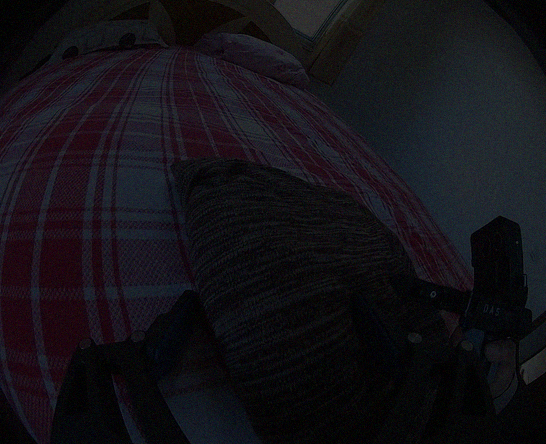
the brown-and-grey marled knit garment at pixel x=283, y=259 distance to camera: 0.094 m
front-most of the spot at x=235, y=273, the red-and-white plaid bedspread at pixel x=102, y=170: the spot at x=235, y=273
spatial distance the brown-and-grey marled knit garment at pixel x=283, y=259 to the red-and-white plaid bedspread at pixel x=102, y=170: 0.162 m
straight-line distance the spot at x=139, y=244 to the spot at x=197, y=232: 0.045 m
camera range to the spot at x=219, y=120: 0.264 m
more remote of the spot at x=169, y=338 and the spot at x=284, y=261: the spot at x=284, y=261
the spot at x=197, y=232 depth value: 0.106 m
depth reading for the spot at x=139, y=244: 0.113 m
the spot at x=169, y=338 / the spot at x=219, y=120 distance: 0.284 m
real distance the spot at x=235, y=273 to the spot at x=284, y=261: 0.022 m
